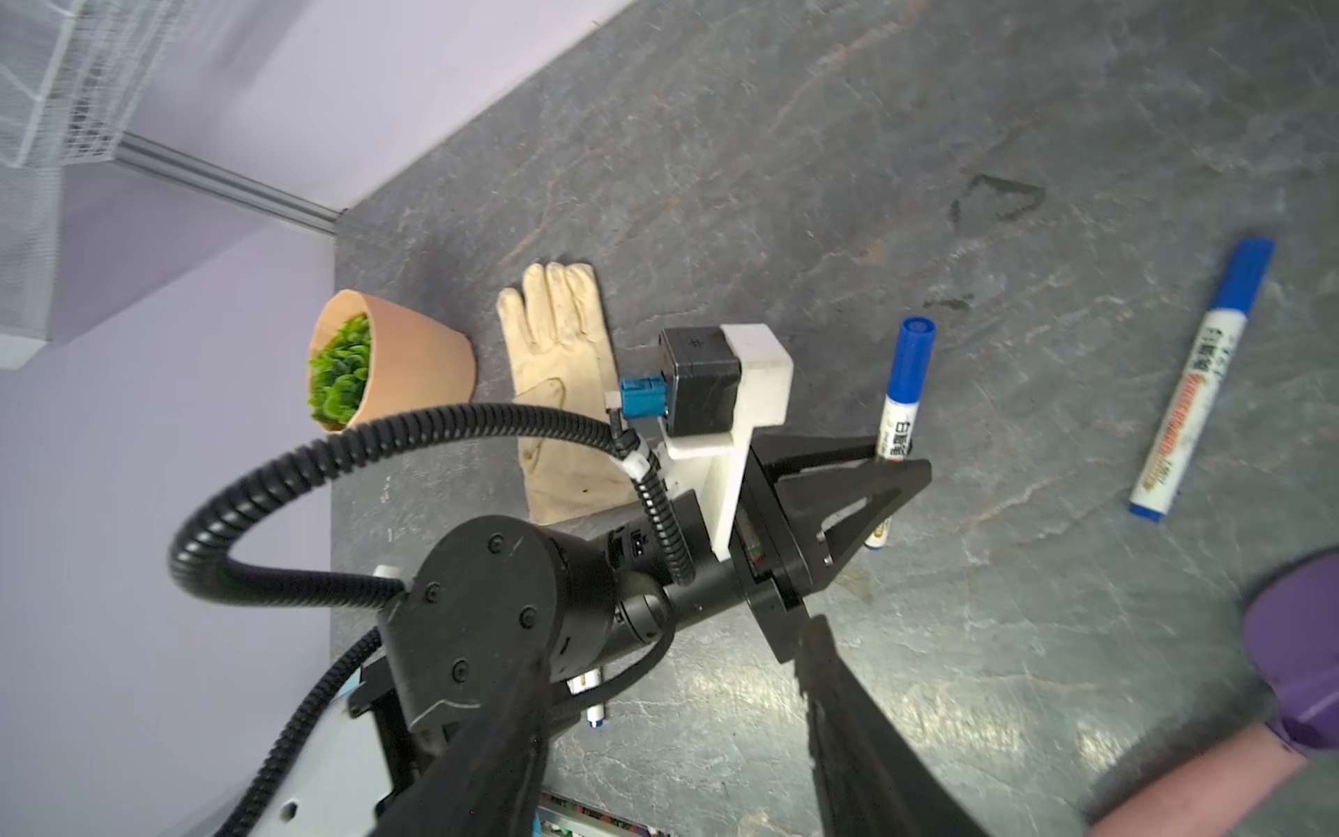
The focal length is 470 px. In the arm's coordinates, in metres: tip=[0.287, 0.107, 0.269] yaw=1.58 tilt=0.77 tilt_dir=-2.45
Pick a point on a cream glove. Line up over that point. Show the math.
Cream glove: at (560, 353)
Going straight down, the gripper lands at: (845, 540)
Error right in the picture ≈ -0.282 m
Error up in the picture ≈ 0.135 m
Picture right, in the arm's axes = (cos(yaw), sin(yaw)) = (cos(1.58), sin(1.58)) = (-0.009, 1.000)
Picture up, in the arm's axes = (-sin(yaw), cos(yaw)) = (-1.000, -0.009)
Move = error right × picture right + error up × picture up = -0.282 × (-0.009, 1.000) + 0.135 × (-1.000, -0.009) = (-0.132, -0.283) m
Goal = tip + move = (0.287, 0.107) + (-0.132, -0.283) = (0.155, -0.176) m
Length of the move = √((-0.132)² + (-0.283)²) = 0.312 m
Lined up before moving (within 0.02 m)? 0.312 ≥ 0.02, so no
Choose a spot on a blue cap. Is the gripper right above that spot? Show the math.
Blue cap: at (918, 329)
Going straight down, the gripper lands at: (845, 540)
Error right in the picture ≈ 0.041 m
Error up in the picture ≈ 0.086 m
Picture right, in the arm's axes = (cos(yaw), sin(yaw)) = (cos(1.58), sin(1.58)) = (-0.009, 1.000)
Picture up, in the arm's axes = (-sin(yaw), cos(yaw)) = (-1.000, -0.009)
Move = error right × picture right + error up × picture up = 0.041 × (-0.009, 1.000) + 0.086 × (-1.000, -0.009) = (-0.086, 0.040) m
Goal = tip + move = (0.287, 0.107) + (-0.086, 0.040) = (0.201, 0.147) m
Length of the move = √((-0.086)² + 0.040²) = 0.095 m
Lined up (within 0.02 m)? 0.095 ≥ 0.02, so no
